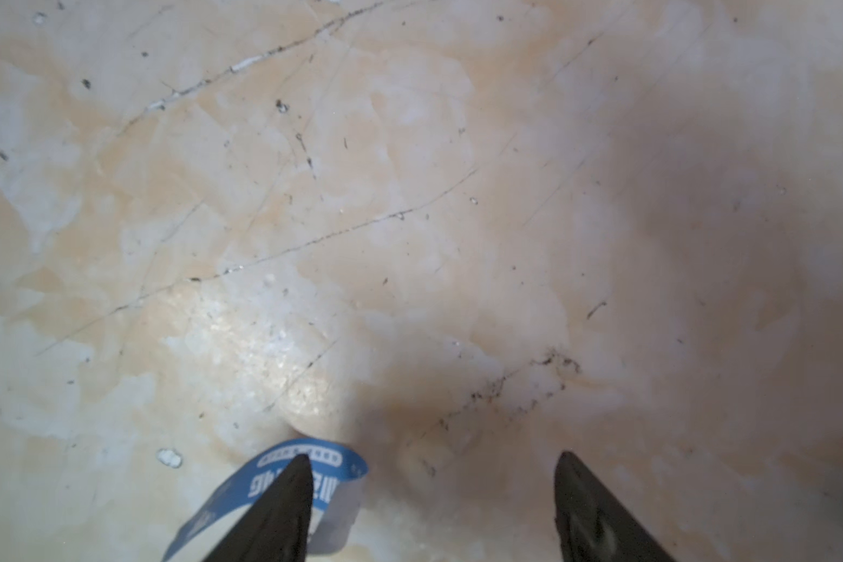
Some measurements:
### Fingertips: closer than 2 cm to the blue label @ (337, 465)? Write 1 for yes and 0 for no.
0

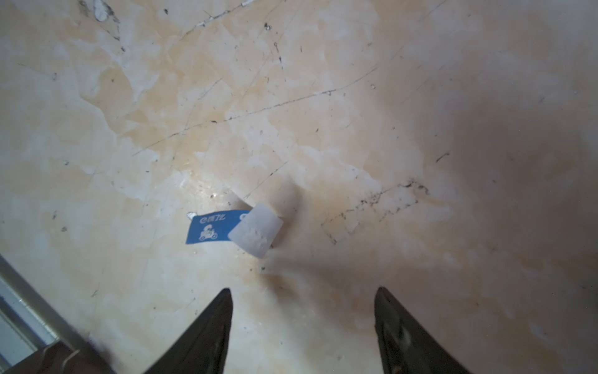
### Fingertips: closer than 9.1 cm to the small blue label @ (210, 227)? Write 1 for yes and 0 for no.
1

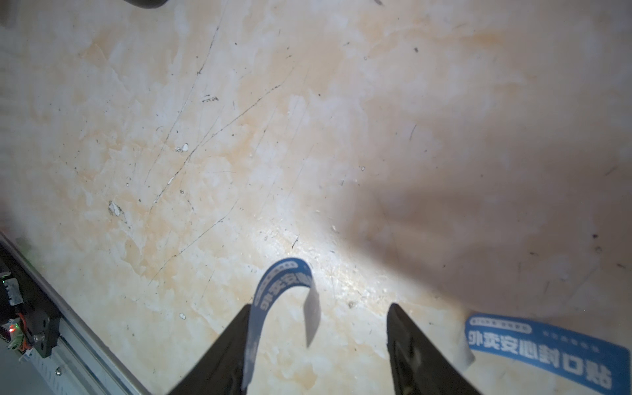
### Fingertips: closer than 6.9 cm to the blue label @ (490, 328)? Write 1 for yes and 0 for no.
0

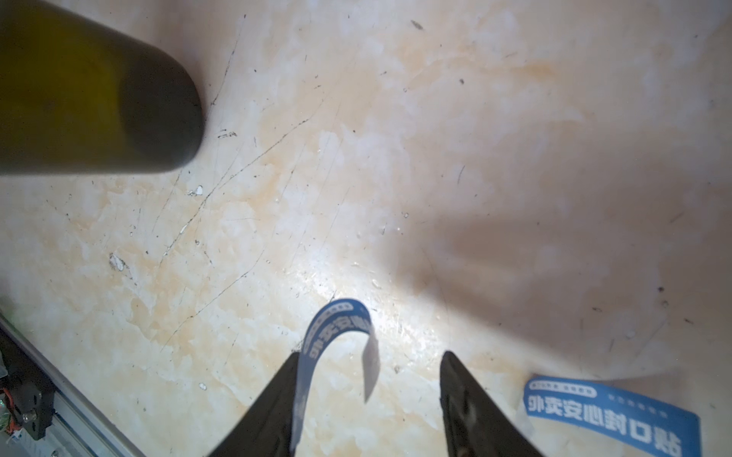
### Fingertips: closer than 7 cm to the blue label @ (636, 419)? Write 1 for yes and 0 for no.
0

